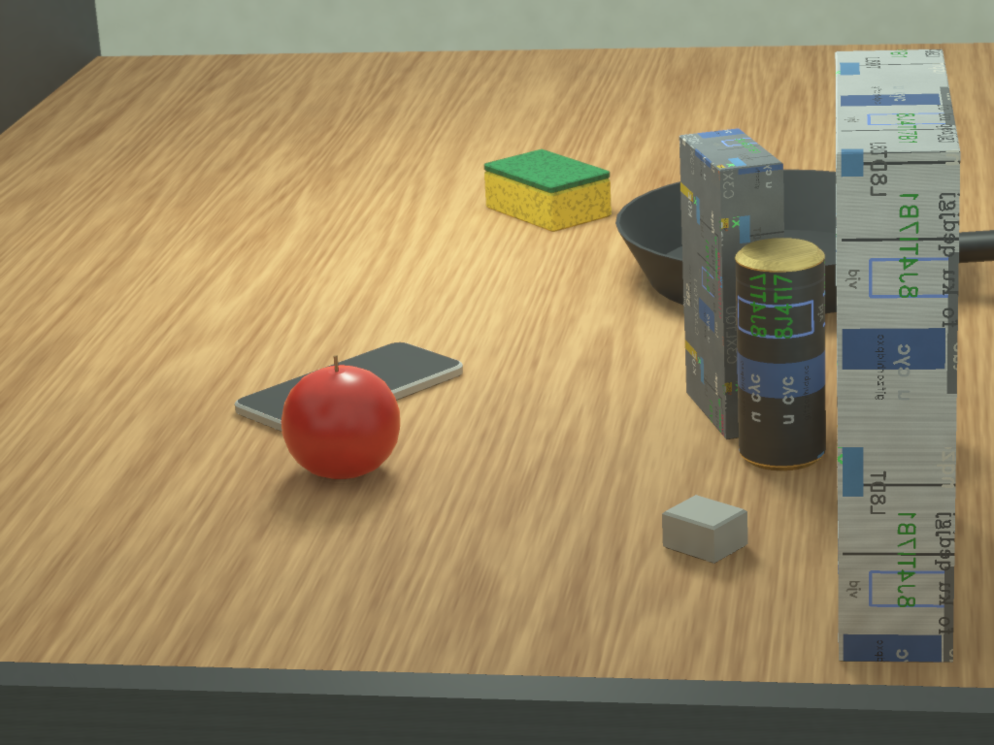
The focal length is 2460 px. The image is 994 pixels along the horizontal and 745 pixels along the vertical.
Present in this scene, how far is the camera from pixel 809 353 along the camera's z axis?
1.468m

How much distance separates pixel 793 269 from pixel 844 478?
24.6 centimetres

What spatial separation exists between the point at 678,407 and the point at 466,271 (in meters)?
0.331

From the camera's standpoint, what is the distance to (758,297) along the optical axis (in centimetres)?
145.6

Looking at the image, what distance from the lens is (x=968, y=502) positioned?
143.9cm

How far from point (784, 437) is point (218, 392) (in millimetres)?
408

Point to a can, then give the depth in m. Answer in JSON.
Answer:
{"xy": [780, 353], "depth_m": 1.464}

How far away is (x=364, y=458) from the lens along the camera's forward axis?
1.493 metres

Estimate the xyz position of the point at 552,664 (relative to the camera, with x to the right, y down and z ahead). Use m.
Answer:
(0.029, 0.152, 1.279)

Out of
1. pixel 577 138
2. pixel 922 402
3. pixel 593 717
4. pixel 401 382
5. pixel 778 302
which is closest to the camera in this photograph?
pixel 593 717

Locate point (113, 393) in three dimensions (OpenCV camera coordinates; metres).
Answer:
(-0.262, 0.014, 1.679)

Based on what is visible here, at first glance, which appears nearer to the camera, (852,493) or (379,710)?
(379,710)

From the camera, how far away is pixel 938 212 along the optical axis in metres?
1.171

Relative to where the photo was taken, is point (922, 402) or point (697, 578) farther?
point (697, 578)

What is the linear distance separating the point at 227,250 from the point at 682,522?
0.682 meters

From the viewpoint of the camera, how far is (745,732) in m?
0.956

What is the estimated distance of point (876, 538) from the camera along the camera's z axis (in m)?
1.237

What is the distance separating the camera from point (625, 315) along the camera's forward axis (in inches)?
69.63

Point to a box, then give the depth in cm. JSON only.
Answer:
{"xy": [713, 236], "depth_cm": 151.2}
